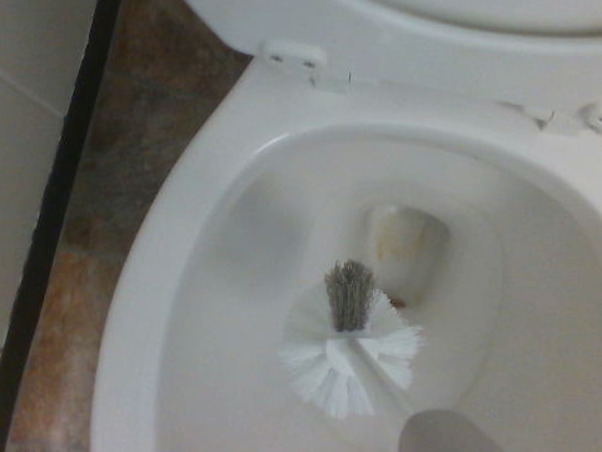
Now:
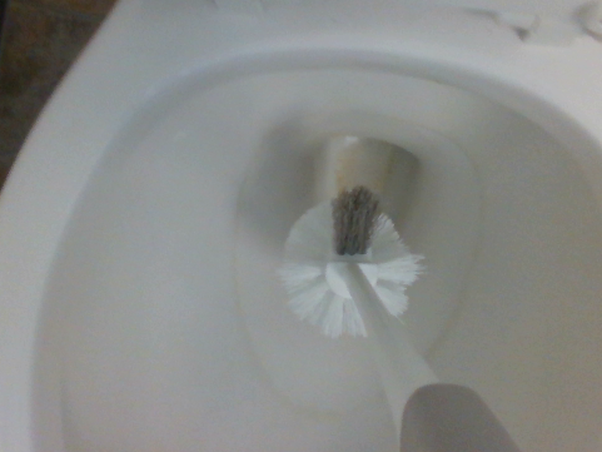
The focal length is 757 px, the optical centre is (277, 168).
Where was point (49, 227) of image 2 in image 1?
[187, 245]
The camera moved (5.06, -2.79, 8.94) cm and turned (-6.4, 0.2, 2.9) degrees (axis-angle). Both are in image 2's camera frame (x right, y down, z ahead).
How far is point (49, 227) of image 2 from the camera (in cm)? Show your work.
Same point in image 1: (187, 245)
Lens distortion: small
Corrected for the turn = (187, 245) rotated by (6.4, -0.2, -2.9) degrees = (187, 165)
Shift in x = 187 - 49 = 138 px
Pixels from centre = 187 - 277 = -90 px
Depth = (focal length * move right - pixels from centre * move ahead) / shift = (757 * 5.06 - (-90) * 8.94) / 138 = (3830.42 - (-804.6)) / 138 = 4635.02 / 138 = 33.6 cm
